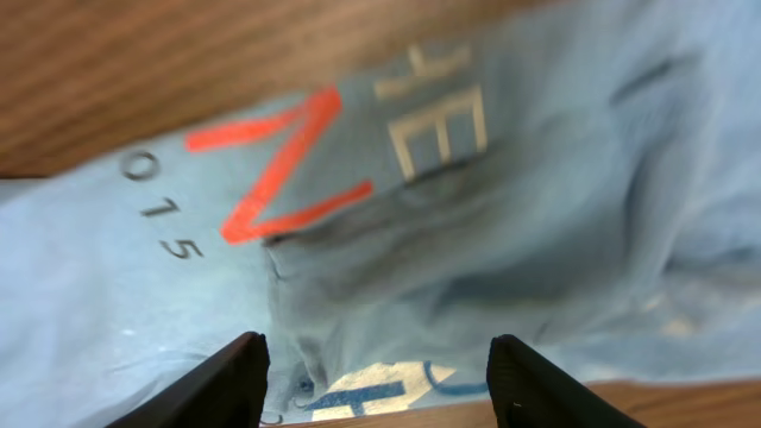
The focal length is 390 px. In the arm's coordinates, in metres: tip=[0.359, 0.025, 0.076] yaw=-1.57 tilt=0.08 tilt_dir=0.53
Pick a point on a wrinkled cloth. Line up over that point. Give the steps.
Wrinkled cloth: at (559, 232)
Going straight down, the gripper lands at: (383, 251)
Gap right in the picture ≈ 0.065 m
Gap up in the picture ≈ 0.010 m
Picture right, in the arm's axes = (cos(yaw), sin(yaw)) = (cos(-1.57), sin(-1.57)) = (0.001, -1.000)
Picture up, in the arm's axes = (-sin(yaw), cos(yaw)) = (1.000, 0.001)
Move = gap right × picture right + gap up × picture up = 0.065 × (0.001, -1.000) + 0.010 × (1.000, 0.001) = (0.010, -0.065) m
Target = tip + move = (0.359, 0.025) + (0.010, -0.065) = (0.369, -0.040) m
Distance to move = √(0.010² + (-0.065)²) = 0.066 m
Already lined up (within 0.02 m)? 0.066 ≥ 0.02, so no
